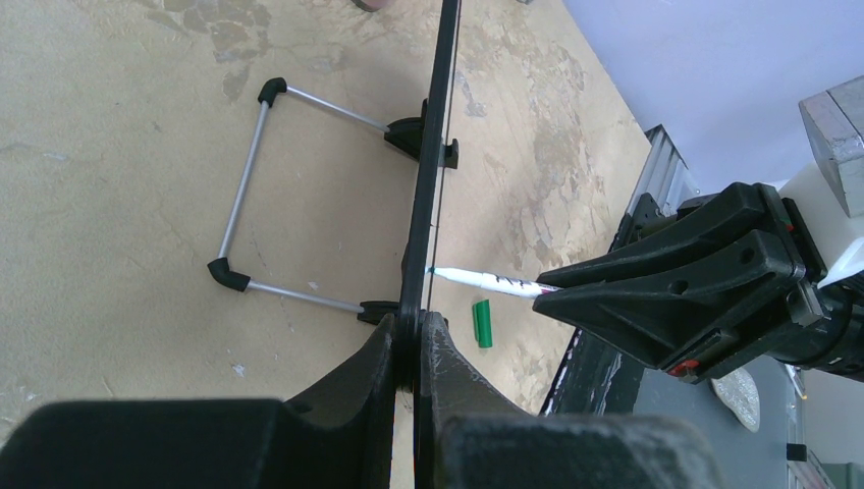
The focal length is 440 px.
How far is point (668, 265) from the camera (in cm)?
23.9
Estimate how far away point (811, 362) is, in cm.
22.4
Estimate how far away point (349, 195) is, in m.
0.34
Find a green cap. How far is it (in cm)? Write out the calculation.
Position in the image: (481, 308)
Edges: (480, 302), (484, 348)
Apparent span = √((484 − 480)² + (348 − 302)²) = 46 px
Physical span ≈ 4.0 cm
Distance = focal length × physical span / apparent span = 440 × 4.0 / 46 = 38.3 cm
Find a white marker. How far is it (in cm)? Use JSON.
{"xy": [517, 287], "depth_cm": 26.4}
